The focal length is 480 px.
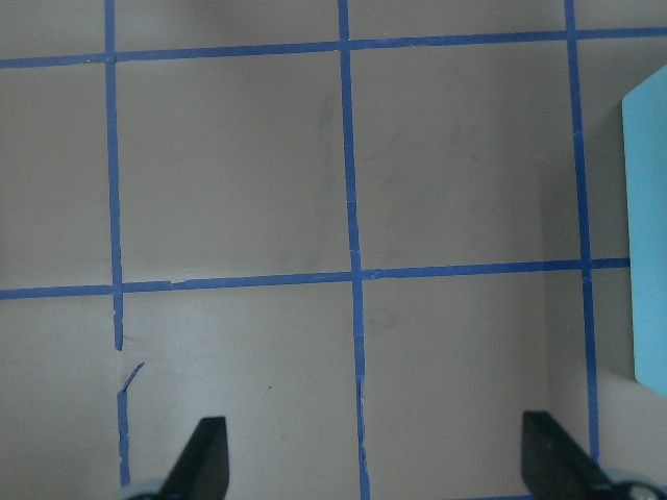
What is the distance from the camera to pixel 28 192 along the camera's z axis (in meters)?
0.496

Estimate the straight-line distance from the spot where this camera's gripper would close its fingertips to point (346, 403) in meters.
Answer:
0.353

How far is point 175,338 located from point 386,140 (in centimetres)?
29.9

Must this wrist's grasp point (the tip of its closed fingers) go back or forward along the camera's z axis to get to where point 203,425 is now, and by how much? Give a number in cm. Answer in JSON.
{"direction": "back", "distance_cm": 2.3}

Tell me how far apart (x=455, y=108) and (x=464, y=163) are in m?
0.057

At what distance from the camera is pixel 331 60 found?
0.500 metres

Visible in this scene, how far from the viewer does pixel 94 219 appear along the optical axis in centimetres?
49.7

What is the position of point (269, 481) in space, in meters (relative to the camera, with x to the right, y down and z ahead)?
(-0.073, 0.243, 0.496)

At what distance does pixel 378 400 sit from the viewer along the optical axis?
497 mm

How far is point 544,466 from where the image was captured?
13.0 cm

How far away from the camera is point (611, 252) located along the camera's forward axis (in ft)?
1.643

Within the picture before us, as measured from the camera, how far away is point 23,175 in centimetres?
49.6

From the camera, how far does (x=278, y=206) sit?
499mm

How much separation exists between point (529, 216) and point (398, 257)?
14.3cm

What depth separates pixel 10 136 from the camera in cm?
49.7

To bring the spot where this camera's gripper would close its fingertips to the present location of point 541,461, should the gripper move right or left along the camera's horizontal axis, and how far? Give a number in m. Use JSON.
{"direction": "right", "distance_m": 0.045}

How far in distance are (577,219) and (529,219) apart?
1.98 inches

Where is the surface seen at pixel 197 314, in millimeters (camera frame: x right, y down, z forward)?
(-147, 70, 497)

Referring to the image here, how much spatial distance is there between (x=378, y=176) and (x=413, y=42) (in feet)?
0.476

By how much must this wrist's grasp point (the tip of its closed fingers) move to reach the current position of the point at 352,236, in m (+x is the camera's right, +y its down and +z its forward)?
(0.003, -0.070, 0.339)

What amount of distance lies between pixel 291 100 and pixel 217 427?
41.7 cm

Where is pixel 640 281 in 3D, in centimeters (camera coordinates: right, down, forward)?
(30.1, 3.5, 48.1)
